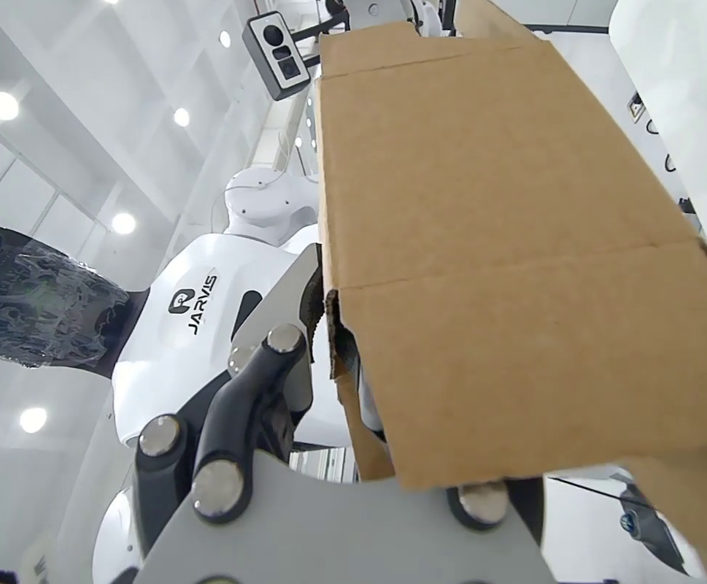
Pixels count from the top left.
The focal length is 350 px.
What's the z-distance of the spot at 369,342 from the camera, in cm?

7.1 cm

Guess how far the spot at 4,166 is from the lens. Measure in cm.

332.6 cm

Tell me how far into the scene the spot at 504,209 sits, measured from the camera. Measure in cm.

8.1 cm

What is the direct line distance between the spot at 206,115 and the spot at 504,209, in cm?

602.5 cm

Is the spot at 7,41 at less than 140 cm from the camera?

no

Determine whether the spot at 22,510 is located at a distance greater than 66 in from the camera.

yes

